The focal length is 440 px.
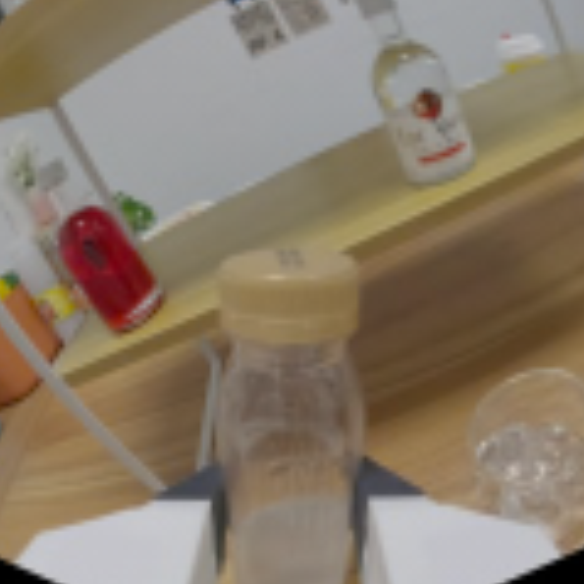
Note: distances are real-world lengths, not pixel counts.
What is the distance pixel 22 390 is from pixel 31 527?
1.118 feet

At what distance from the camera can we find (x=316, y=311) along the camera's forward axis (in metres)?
0.09

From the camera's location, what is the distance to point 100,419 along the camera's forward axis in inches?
18.52

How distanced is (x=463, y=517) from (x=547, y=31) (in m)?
2.50

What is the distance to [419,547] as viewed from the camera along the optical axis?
0.07 m

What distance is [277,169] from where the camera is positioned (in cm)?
198.4

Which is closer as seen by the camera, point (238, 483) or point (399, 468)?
point (238, 483)

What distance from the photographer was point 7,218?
1185mm

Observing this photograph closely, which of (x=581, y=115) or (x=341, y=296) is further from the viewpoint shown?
(x=581, y=115)

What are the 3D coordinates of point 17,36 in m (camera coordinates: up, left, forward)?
(0.113, 0.125, 0.138)

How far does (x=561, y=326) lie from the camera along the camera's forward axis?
0.28m

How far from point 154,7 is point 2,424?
675 mm

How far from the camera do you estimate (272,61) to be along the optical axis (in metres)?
1.74

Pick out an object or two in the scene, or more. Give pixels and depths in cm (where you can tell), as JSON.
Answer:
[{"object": "clear bottle", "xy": [292, 463]}, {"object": "red bottle", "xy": [110, 267], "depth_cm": 20.7}, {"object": "red label", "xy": [424, 110], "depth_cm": 17.5}, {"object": "clear glass", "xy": [537, 439]}]

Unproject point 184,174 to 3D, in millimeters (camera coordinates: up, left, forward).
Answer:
(562, 520, 1964)

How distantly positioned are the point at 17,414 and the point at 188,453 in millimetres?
426

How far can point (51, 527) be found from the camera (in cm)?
33.2

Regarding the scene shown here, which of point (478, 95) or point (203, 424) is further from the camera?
point (203, 424)
